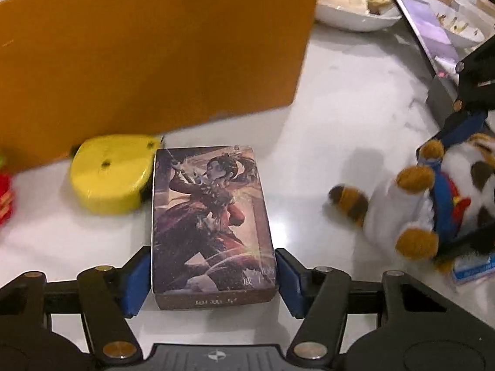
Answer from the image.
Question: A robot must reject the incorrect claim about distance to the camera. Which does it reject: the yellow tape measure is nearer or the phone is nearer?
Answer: the phone is nearer

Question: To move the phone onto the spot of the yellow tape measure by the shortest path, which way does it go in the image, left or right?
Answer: left

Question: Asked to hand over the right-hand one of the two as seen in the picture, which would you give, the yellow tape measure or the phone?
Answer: the phone

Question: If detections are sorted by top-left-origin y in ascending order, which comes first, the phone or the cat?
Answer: the phone

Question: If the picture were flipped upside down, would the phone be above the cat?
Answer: no

